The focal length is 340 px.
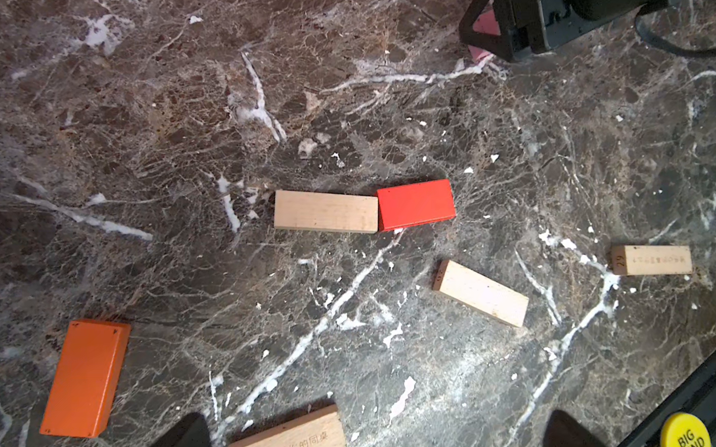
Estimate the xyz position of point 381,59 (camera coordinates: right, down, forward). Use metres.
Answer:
(0.020, -0.130, 0.295)

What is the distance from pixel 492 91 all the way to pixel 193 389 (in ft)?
1.07

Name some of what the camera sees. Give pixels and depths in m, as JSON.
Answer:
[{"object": "red wooden block", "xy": [416, 205], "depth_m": 0.265}]

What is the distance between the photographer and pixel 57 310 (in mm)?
226

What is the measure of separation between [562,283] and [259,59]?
30.9cm

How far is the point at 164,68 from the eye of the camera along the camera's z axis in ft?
0.86

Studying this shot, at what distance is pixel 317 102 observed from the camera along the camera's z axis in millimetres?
279

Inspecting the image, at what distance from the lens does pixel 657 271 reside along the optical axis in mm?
299

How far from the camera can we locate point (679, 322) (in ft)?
1.02

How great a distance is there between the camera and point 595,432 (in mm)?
278

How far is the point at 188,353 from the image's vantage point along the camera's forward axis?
0.23m

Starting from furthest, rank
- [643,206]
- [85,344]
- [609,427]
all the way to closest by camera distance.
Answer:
[643,206] → [609,427] → [85,344]

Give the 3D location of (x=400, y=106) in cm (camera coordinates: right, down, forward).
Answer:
(3.6, -9.2, 29.2)

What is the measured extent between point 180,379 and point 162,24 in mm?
239

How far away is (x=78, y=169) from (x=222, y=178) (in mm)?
90

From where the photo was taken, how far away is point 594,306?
0.30 meters

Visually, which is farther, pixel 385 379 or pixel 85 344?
pixel 385 379

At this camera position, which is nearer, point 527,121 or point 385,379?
point 385,379
